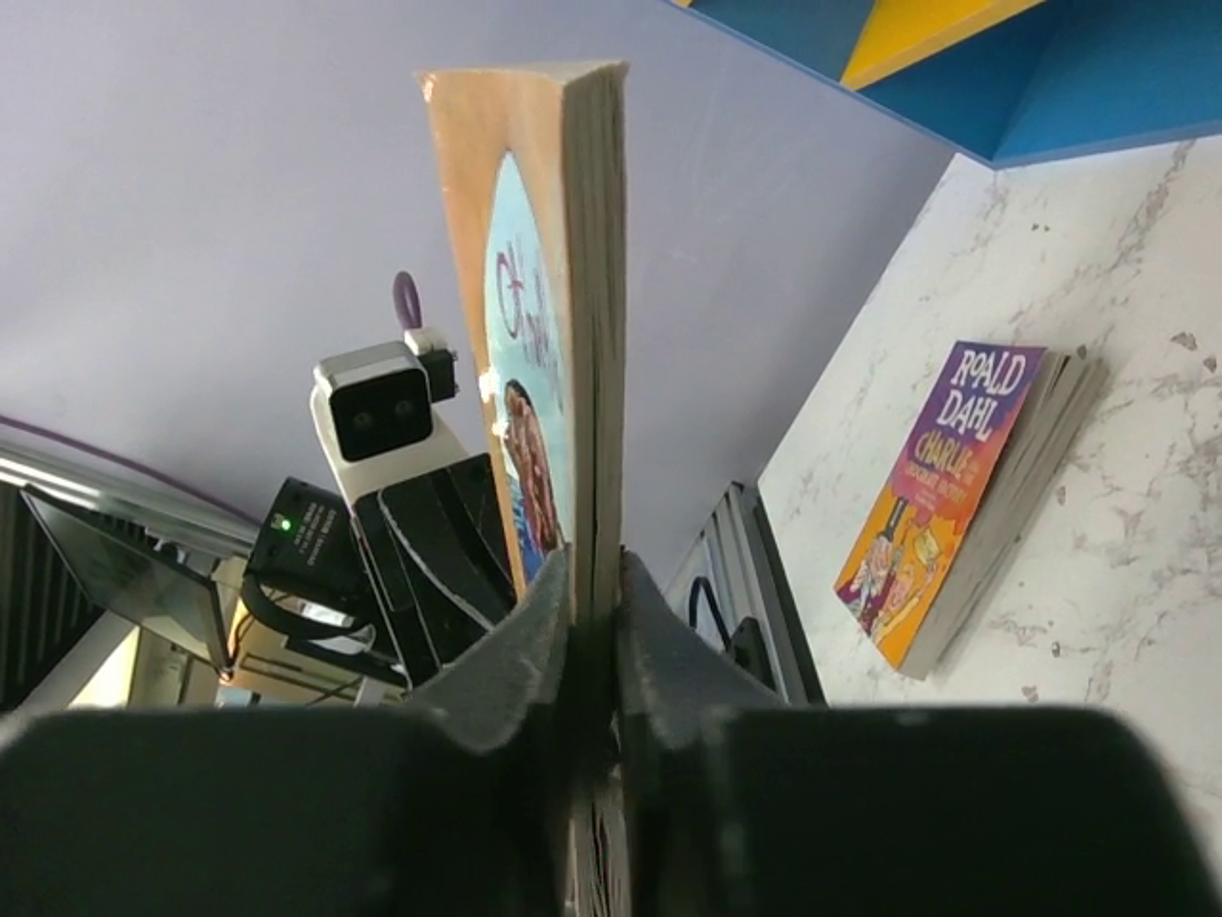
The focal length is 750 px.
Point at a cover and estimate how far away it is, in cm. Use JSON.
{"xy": [905, 549], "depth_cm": 46.7}
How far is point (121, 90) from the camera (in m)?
0.66
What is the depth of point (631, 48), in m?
0.64
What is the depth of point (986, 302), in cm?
51.5
